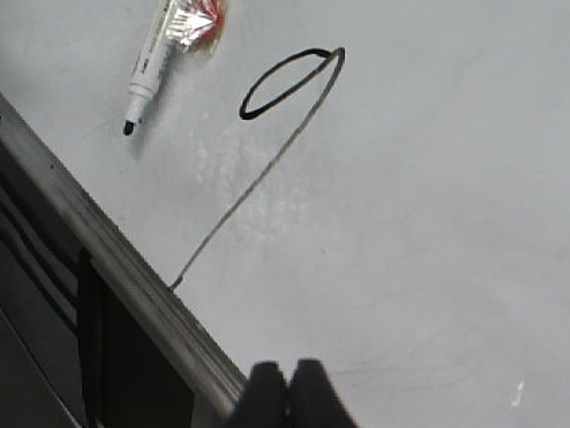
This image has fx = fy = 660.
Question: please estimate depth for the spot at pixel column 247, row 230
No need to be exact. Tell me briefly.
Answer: Depth: 33 centimetres.

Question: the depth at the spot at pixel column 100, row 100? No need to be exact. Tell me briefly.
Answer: About 39 centimetres.

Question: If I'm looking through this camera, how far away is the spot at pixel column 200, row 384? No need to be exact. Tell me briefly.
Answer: The spot at pixel column 200, row 384 sits about 30 centimetres away.

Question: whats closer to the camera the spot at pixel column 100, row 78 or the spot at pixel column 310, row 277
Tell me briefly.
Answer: The spot at pixel column 310, row 277 is closer.

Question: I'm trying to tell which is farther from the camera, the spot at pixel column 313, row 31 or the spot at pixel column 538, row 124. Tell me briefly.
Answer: The spot at pixel column 313, row 31, it's more distant.

